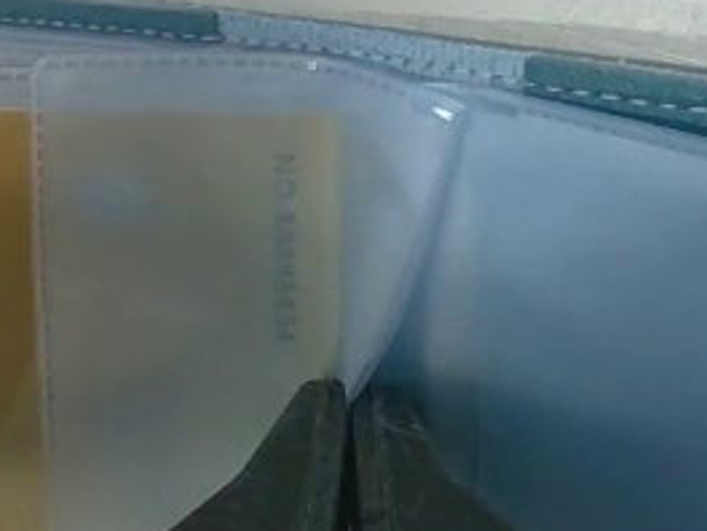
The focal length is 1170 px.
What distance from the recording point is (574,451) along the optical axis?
0.130 meters

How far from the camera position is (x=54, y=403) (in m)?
0.147

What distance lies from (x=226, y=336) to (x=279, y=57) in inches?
1.38

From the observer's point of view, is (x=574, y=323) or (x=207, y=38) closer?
(x=574, y=323)

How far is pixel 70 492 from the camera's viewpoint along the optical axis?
0.491 ft

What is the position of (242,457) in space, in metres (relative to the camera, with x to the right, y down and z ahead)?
(-0.014, 0.024, 0.148)

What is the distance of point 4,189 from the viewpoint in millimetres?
140

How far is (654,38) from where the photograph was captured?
4.70 inches

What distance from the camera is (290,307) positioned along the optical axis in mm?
144

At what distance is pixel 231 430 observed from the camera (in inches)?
5.82

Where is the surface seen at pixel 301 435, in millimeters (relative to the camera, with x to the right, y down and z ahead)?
(-5, 17, 120)

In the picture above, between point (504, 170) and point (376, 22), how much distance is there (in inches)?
0.96

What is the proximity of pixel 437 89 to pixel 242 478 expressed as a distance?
0.050m

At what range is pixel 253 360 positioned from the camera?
0.147 m

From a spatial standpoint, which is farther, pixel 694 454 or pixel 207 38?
pixel 207 38

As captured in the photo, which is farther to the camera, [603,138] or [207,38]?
[207,38]

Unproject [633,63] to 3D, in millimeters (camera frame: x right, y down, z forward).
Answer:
(29, -21, 121)

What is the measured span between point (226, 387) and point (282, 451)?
34mm

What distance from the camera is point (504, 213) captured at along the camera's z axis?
0.128 metres

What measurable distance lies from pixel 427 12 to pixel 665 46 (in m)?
0.028

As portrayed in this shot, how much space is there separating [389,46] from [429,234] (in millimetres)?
22
